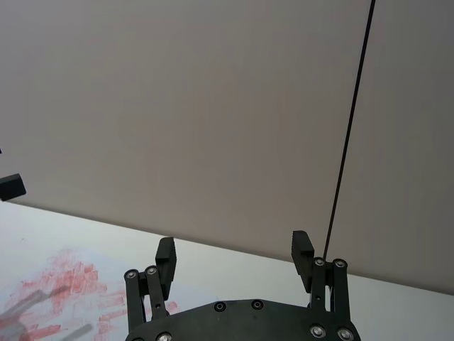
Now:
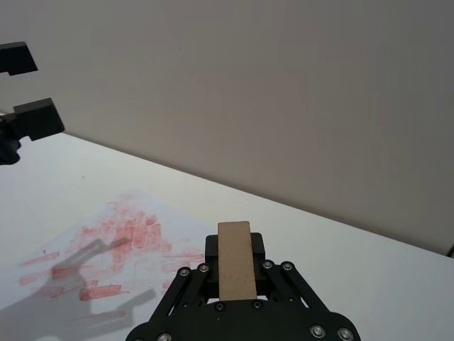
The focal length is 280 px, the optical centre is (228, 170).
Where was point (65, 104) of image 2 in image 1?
[4, 174]
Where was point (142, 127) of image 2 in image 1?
[81, 190]
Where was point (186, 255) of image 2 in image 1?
[120, 292]
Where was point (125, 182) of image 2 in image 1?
[64, 239]
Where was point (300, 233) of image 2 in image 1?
[215, 265]
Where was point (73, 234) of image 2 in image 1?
[12, 289]
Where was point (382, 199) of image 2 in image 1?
[273, 231]
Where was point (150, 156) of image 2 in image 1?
[88, 215]
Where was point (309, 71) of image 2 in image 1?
[209, 142]
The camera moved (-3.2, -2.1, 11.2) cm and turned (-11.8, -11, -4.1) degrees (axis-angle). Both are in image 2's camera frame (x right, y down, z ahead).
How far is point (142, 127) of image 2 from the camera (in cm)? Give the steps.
In image 1: (81, 190)
Lens distortion: small
Corrected for the turn = (81, 190) rotated by (11.8, 11, 4.1) degrees = (144, 125)
Disparity in x = 144 − 142 = 2 px, too small to triangulate
Estimated depth ≈ 48.6 cm
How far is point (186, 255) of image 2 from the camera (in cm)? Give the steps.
In image 1: (120, 292)
Lens distortion: small
Corrected for the turn = (120, 292) rotated by (11.8, 11, 4.1) degrees = (177, 219)
Disparity in y = 219 − 255 = -36 px
Pixels from centre = 219 − 170 = 49 px
Depth = (focal length × move down − pixels from centre × move ahead) ÷ disparity = (280 × (-2.1) − 49 × 11.2) ÷ (-36) = (-588 − 548.8) ÷ (-36) = -1136.8 ÷ (-36) = 31.6 cm
